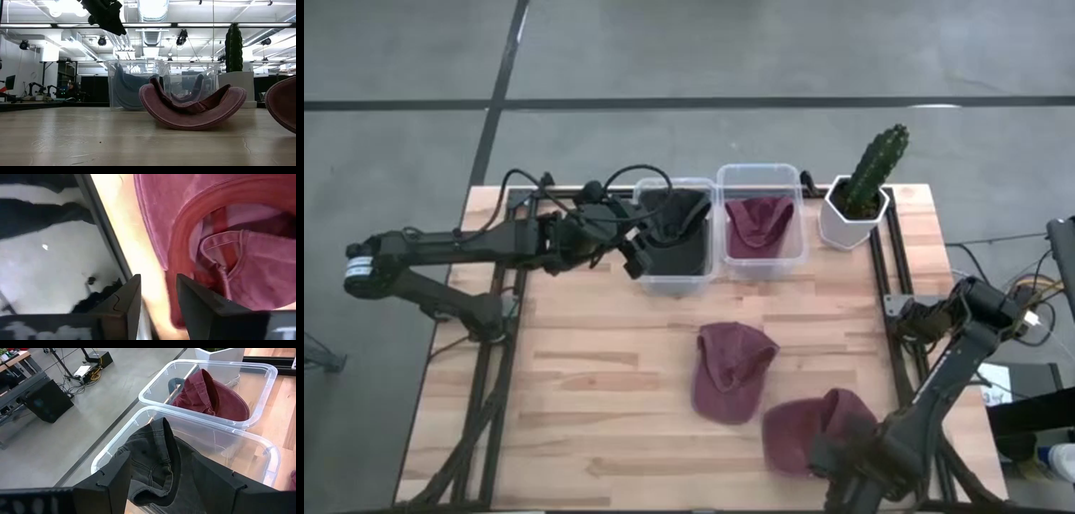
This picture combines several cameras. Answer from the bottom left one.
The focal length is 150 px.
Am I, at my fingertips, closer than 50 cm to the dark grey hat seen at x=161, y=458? Yes
